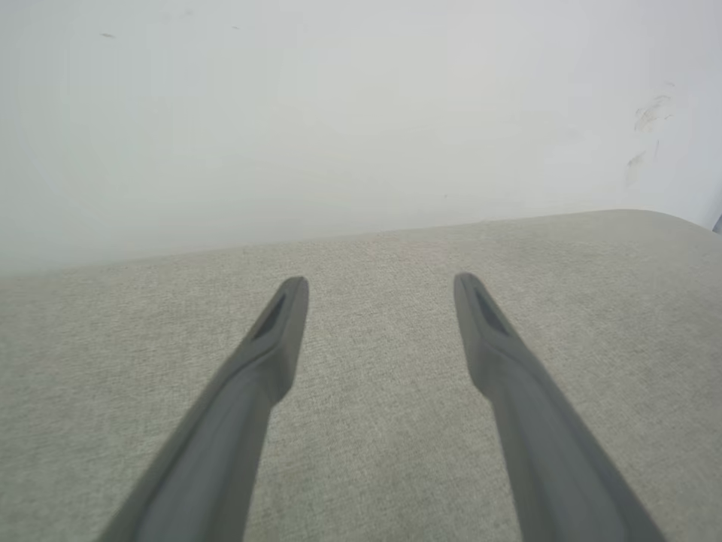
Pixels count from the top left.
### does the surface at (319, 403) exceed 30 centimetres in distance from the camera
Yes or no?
no

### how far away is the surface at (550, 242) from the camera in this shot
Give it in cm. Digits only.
37.9

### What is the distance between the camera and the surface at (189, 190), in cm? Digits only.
45.7

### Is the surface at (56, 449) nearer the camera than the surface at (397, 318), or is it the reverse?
surface at (56, 449)

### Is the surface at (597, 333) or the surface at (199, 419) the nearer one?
surface at (199, 419)

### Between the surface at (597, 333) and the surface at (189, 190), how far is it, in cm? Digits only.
45.0

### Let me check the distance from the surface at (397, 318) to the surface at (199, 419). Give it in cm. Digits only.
19.6

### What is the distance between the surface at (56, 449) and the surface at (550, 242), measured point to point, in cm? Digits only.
41.2

